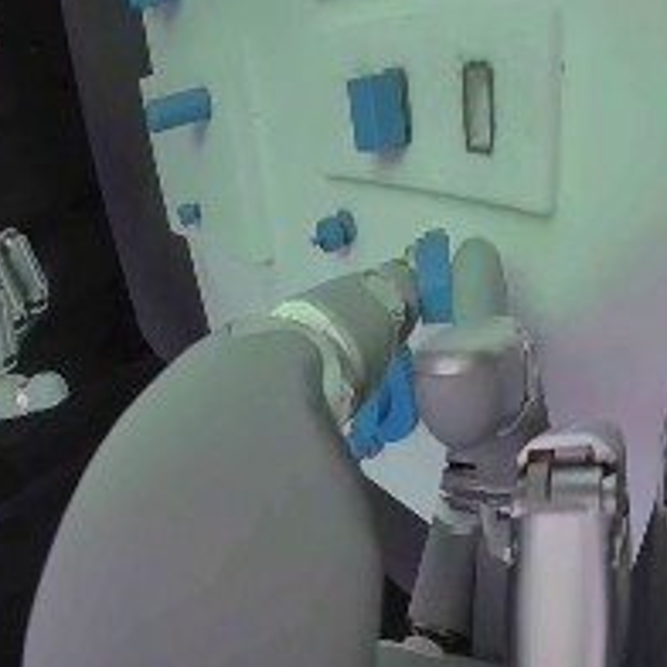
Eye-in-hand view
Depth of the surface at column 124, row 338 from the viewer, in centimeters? Approximately 116.6 cm.
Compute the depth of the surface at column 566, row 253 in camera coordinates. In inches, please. Maybe 5.4 in.
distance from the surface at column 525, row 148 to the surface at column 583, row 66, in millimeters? Roughly 27 mm in a straight line.
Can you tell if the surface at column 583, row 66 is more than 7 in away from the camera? no
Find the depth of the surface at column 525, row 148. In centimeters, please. Around 13.2 cm.
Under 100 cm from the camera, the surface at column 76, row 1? yes
